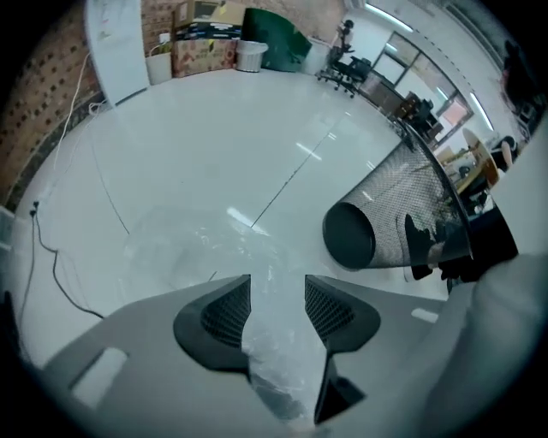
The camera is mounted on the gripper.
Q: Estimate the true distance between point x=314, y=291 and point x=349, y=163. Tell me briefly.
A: Approximately 58.9 cm.
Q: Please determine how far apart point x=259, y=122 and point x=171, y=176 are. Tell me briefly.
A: ~38.2 cm
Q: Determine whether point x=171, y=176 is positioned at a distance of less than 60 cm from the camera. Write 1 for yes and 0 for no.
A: 1
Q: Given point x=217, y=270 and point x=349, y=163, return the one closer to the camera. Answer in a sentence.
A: Point x=217, y=270 is the nearer one.
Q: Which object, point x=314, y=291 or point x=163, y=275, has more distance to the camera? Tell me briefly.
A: Probably point x=163, y=275.
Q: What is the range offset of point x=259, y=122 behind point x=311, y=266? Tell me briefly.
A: 17.0 cm farther.
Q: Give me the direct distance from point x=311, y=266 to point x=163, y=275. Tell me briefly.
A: 31.4 cm or so.
